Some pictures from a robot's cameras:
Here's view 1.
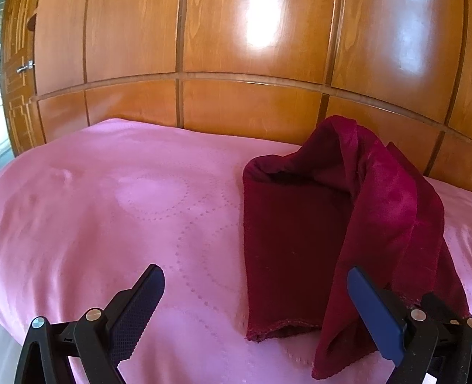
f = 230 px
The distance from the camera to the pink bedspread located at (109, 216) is 11.2 inches.
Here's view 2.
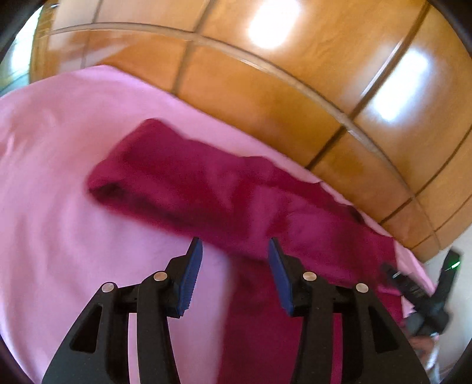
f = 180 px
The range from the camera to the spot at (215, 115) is 17.2 inches.
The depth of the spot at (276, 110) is 15.9 inches.
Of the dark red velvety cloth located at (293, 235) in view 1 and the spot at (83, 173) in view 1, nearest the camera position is the dark red velvety cloth located at (293, 235) in view 1.
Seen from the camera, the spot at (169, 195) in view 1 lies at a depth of 12.8 inches.
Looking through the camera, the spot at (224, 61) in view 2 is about 13.5 inches away.
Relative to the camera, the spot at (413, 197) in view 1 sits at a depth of 7.4 inches.
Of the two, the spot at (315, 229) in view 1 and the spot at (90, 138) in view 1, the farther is the spot at (90, 138) in view 1.
